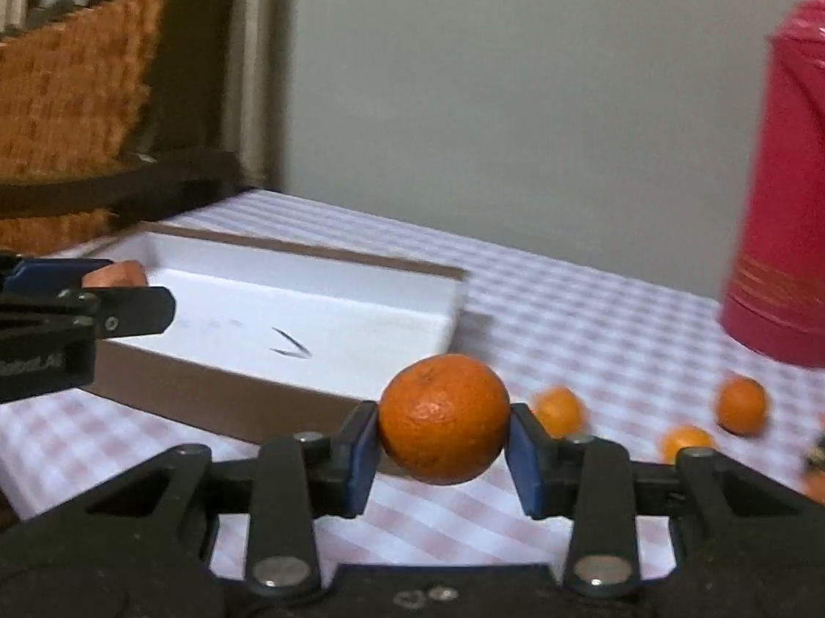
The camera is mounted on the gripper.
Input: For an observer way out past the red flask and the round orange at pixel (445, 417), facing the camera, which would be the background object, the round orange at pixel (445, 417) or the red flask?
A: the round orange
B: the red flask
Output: A
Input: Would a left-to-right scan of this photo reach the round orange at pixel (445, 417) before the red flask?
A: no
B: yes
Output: B
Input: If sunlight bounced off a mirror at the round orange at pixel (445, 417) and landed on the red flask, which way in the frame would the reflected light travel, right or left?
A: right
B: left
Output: A
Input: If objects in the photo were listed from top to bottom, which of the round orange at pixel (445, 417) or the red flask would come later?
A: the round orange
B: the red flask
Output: A
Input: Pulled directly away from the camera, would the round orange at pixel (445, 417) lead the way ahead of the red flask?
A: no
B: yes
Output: A
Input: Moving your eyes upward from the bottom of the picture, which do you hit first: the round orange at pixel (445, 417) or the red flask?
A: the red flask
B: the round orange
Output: B
